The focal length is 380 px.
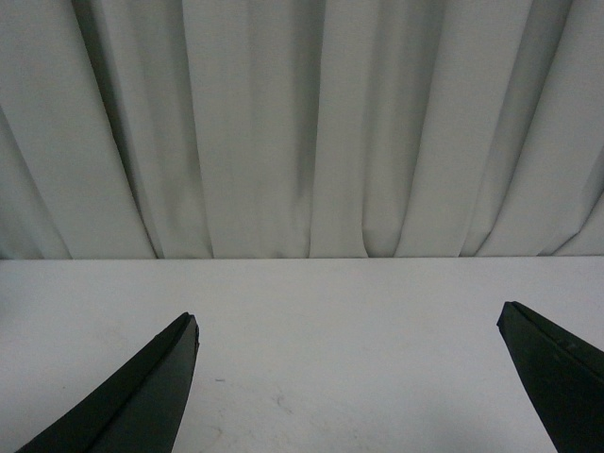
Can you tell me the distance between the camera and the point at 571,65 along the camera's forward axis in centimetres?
38.1

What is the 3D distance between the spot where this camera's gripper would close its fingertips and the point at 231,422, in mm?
300

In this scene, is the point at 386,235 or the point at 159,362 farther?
the point at 386,235

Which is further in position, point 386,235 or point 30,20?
point 386,235

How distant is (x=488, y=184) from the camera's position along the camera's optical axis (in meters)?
0.479

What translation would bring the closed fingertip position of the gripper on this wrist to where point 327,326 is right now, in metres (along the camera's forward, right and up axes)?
(0.350, 0.022, -0.091)

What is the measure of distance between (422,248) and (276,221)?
21.2cm

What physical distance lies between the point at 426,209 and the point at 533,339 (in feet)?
1.384

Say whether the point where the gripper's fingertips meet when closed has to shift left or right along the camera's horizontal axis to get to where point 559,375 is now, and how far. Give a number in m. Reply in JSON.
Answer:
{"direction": "right", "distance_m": 0.047}

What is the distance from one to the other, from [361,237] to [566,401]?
1.487 feet

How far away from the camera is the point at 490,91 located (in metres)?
0.395

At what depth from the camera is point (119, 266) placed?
0.556m

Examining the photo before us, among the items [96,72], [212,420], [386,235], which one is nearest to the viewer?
[212,420]

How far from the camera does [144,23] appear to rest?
38.4cm

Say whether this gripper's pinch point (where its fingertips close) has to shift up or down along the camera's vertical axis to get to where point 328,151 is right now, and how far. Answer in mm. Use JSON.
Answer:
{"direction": "up", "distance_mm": 116}

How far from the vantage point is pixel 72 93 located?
41.6cm

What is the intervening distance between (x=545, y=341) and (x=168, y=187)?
1.572ft

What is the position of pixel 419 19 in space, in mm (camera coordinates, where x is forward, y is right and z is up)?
(381, 120, 217)

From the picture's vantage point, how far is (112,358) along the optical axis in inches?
16.37

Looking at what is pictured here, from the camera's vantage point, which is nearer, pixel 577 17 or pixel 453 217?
pixel 577 17

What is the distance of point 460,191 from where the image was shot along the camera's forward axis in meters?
0.468

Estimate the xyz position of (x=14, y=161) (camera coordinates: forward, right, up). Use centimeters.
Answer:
(47.3, -36.6, 8.8)

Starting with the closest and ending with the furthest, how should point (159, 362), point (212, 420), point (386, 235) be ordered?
point (159, 362), point (212, 420), point (386, 235)

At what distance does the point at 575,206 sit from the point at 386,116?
284mm

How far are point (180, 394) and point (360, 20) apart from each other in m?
0.376

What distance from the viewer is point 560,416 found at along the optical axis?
0.263ft

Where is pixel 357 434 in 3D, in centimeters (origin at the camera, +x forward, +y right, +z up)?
(33.4, 4.9, -18.2)
